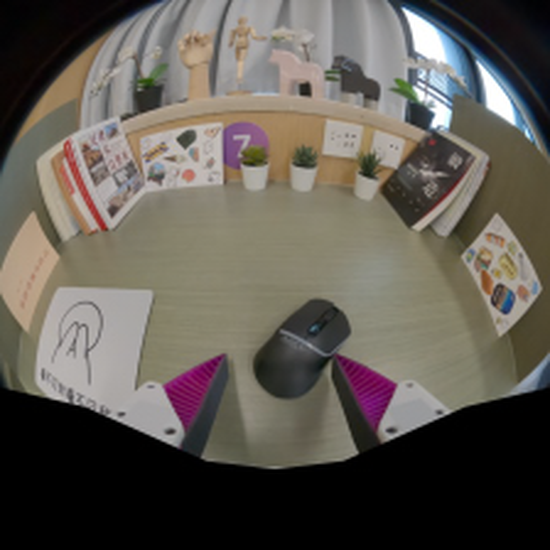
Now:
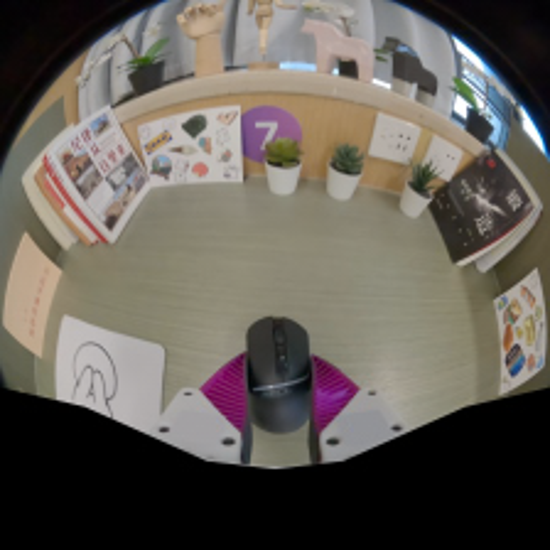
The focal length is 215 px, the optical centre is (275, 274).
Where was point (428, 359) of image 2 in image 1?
[400, 292]
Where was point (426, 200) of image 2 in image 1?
[375, 182]
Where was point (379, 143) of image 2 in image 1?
[330, 144]
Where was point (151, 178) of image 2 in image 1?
[146, 183]
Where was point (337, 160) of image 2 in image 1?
[296, 158]
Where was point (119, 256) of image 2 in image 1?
[117, 237]
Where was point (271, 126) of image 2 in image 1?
[245, 138]
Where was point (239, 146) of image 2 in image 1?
[220, 155]
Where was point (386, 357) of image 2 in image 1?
[356, 288]
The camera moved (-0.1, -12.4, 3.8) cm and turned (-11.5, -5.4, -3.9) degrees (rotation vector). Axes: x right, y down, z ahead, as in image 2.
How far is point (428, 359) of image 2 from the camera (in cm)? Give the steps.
Same point in image 1: (400, 292)
Lens distortion: too large to triangulate
Depth ≈ 20.9 cm
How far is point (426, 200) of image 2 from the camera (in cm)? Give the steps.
Same point in image 1: (375, 182)
Lens distortion: too large to triangulate
Depth ≈ 28.8 cm
